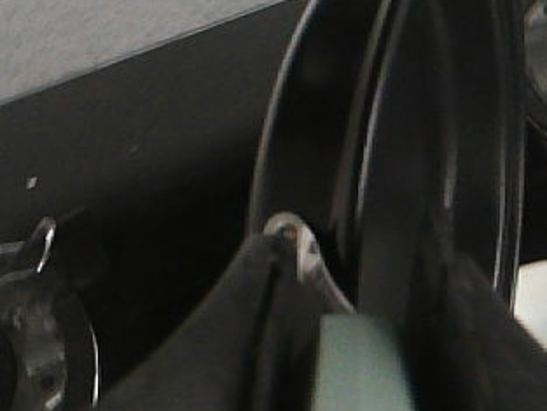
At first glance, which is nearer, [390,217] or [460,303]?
[460,303]

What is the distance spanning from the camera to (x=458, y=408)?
8.2 centimetres

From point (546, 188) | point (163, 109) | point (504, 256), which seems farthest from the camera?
point (163, 109)

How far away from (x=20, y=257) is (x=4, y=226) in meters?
0.07

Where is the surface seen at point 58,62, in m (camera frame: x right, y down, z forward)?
(-0.134, -0.091, 0.551)

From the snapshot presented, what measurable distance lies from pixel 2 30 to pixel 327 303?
0.51 meters

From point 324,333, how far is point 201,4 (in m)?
0.50

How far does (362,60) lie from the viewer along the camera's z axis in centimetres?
13.2

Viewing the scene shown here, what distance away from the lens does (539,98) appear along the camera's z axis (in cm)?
47.0

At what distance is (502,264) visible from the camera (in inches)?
9.65

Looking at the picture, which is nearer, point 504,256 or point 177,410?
point 177,410

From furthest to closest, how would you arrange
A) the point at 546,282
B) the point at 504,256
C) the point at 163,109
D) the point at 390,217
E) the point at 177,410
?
the point at 163,109, the point at 546,282, the point at 504,256, the point at 390,217, the point at 177,410

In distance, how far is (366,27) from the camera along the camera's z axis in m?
0.13

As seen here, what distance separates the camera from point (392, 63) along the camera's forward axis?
0.13 meters

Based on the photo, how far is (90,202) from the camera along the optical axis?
472 millimetres

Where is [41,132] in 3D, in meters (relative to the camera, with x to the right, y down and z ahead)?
(-0.132, -0.043, 0.509)

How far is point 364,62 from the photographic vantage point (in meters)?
0.13

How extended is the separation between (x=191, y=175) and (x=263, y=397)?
0.40 meters

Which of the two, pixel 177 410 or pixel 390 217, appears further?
pixel 390 217

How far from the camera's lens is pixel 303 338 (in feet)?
0.32

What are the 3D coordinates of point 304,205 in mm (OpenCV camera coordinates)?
(5, 0, 131)

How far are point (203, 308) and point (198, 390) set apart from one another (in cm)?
2.0

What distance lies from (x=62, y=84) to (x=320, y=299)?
1.481ft
